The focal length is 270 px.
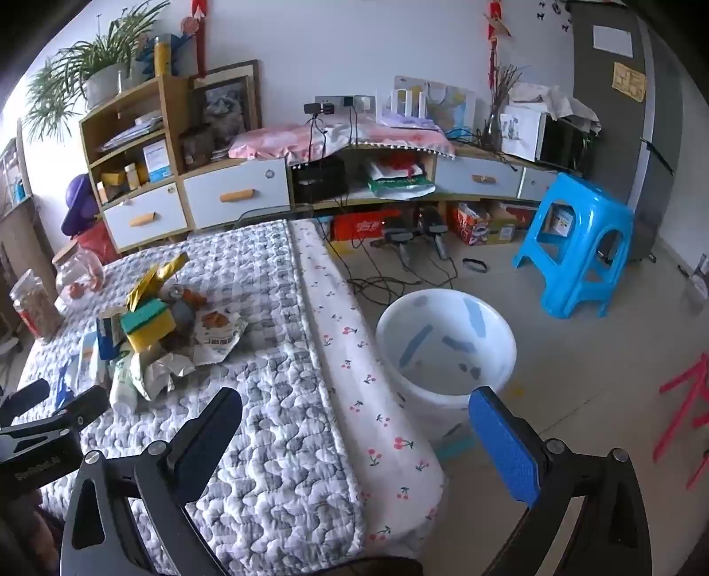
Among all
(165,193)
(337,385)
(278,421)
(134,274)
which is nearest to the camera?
(278,421)

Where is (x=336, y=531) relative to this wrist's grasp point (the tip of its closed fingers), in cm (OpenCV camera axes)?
(-1.6, 13.8, 3.6)

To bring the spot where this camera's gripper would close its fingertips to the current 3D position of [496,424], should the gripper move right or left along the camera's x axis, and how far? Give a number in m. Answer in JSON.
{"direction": "right", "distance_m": 0.049}

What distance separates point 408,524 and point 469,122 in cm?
147.4

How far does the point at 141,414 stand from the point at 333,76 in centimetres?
124.2

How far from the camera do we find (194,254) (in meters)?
0.474

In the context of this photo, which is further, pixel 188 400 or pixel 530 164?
pixel 530 164

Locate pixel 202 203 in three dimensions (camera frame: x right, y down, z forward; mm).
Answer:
(-534, -375, 787)

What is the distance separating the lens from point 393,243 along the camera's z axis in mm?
941

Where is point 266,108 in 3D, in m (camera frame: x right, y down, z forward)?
(-0.367, -0.832, 0.846)

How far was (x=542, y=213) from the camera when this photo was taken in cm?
81.6

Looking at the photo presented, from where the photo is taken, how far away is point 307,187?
87.5cm

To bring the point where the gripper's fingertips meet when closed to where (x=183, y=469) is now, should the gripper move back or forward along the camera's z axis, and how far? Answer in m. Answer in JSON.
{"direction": "back", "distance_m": 0.073}

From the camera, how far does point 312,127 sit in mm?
801

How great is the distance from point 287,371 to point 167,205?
875 mm

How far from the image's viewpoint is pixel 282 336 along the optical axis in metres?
0.324

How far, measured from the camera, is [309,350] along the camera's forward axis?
1.017 ft

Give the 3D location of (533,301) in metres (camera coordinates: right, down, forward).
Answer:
(0.649, -0.039, 0.849)

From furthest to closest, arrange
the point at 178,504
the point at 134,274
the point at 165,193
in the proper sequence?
1. the point at 165,193
2. the point at 134,274
3. the point at 178,504

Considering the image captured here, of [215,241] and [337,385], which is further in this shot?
[215,241]

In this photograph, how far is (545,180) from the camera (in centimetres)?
100.5

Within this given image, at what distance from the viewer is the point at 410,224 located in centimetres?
106.5

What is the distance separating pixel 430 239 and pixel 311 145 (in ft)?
1.884

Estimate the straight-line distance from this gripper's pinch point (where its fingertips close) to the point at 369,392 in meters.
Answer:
0.149

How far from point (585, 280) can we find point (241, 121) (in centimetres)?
143.1

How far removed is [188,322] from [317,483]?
265 millimetres

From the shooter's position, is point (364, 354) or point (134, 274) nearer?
point (364, 354)
